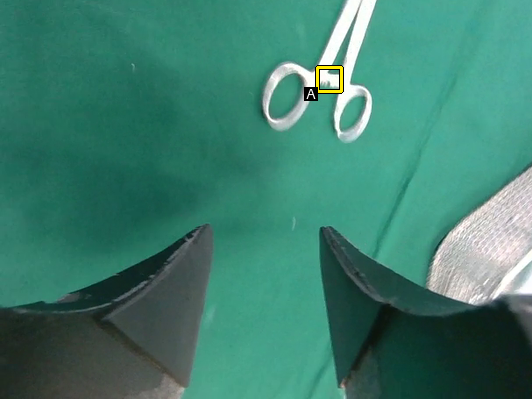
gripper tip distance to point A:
81 mm.
